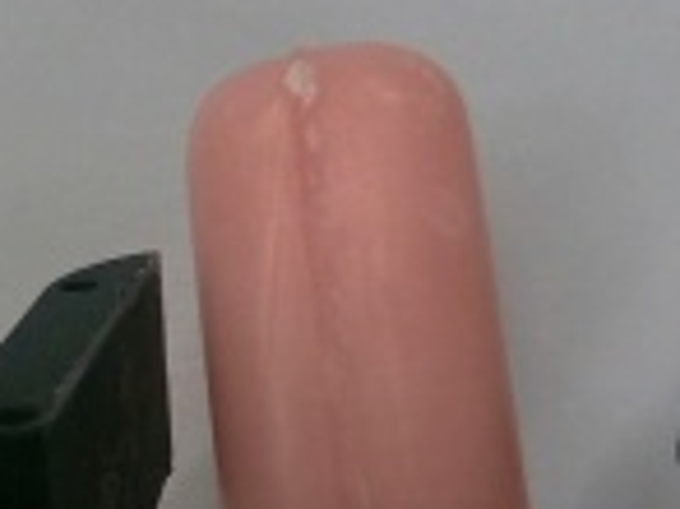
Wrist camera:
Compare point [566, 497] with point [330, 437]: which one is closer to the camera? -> point [330, 437]
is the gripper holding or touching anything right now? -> nothing that i can see
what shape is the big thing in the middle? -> it's a long bar shape with a rounded end.
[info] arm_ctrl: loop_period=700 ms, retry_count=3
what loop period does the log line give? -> the loop period is 700 ms.
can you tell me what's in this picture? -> a smooth pink object with a rounded end and a seam down it sits against a plain grey background, with a dark gripper finger at the left edge.
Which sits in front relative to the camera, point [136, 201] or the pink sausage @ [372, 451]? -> the pink sausage @ [372, 451]
